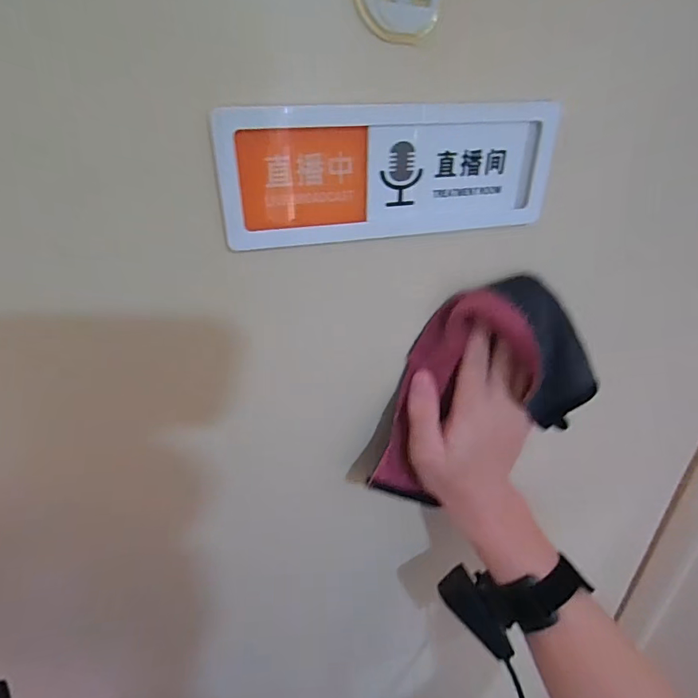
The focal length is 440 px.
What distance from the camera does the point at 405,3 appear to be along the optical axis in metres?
0.214

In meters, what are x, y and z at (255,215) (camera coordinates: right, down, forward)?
(-0.051, -0.072, 0.239)

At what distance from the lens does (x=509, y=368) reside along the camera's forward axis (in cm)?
32.4

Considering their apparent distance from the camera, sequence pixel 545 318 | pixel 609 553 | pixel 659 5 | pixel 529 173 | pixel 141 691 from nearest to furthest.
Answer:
pixel 529 173
pixel 545 318
pixel 659 5
pixel 141 691
pixel 609 553

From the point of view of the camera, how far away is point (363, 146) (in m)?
0.239

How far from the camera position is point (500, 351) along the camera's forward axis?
32.1 cm

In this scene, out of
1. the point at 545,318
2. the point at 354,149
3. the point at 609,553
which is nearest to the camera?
the point at 354,149

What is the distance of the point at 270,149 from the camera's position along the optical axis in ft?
0.747

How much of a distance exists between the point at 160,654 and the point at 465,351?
546mm

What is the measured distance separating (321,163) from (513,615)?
354 mm

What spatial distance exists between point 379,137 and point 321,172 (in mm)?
36

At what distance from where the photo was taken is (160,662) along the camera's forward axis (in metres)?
0.549

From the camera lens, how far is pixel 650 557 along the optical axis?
59.8 centimetres

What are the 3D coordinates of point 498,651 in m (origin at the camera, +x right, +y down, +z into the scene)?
(0.120, 0.243, 0.356)

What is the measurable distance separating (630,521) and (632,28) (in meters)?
0.569

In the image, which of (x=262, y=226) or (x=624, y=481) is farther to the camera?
(x=624, y=481)

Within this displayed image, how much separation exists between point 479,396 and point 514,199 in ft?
0.449

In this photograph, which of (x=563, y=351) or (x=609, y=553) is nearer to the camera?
(x=563, y=351)

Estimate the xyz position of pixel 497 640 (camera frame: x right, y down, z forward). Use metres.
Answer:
(0.119, 0.235, 0.357)

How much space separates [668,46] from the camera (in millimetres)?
413

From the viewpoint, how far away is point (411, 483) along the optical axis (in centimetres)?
34.9

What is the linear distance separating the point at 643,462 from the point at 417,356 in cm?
42.5

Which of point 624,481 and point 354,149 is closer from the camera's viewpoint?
point 354,149
